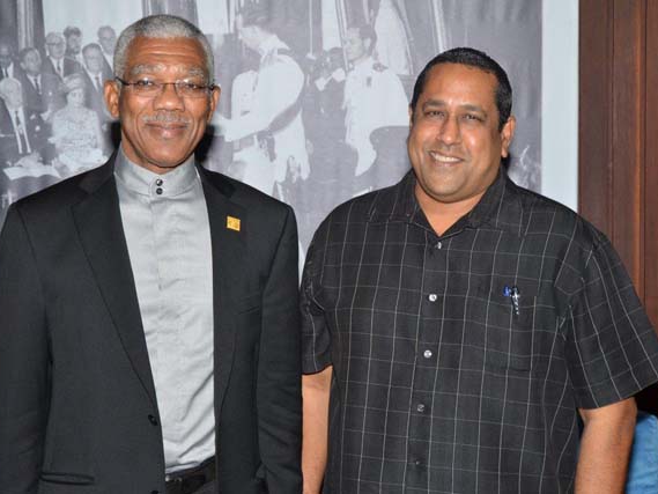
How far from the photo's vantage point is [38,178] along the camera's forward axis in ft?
9.39

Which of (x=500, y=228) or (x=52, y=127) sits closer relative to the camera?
(x=500, y=228)

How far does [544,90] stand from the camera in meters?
2.81

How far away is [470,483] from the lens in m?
1.86

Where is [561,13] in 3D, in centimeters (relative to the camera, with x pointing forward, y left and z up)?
(279, -74, 74)

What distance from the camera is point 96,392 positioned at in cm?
174

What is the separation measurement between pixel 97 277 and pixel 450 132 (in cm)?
79

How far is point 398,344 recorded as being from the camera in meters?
1.94

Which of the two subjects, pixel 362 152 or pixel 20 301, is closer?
pixel 20 301

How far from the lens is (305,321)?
83.0 inches

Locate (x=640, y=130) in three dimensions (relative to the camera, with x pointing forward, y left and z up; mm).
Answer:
(2760, -974, 366)

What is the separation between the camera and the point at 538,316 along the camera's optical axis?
1.88 m

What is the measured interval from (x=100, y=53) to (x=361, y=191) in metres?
0.95

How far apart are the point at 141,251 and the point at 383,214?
0.57 meters

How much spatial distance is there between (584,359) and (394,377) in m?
0.41

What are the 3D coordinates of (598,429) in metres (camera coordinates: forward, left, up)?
(1.90, -0.58, -0.39)

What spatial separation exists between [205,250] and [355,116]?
3.66 ft

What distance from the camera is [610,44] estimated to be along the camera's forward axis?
9.03ft

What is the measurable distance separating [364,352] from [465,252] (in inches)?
12.4

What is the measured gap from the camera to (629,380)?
1.87 m
